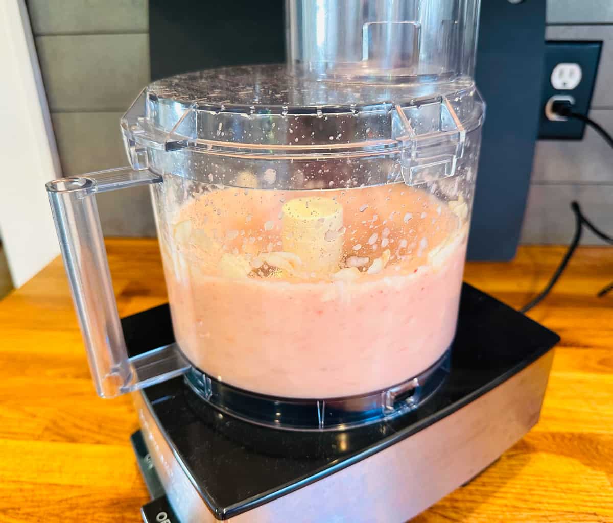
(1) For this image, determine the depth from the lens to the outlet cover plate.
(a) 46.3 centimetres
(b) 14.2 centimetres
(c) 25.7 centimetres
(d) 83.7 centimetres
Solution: (d) 83.7 centimetres
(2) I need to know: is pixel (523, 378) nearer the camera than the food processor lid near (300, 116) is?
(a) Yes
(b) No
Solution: (b) No
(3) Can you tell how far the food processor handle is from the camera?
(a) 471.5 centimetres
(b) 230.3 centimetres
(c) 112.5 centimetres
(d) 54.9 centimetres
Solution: (d) 54.9 centimetres
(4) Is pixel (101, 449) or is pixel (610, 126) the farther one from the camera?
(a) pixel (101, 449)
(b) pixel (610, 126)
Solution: (b) pixel (610, 126)
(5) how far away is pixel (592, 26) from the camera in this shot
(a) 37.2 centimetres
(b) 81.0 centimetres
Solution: (b) 81.0 centimetres
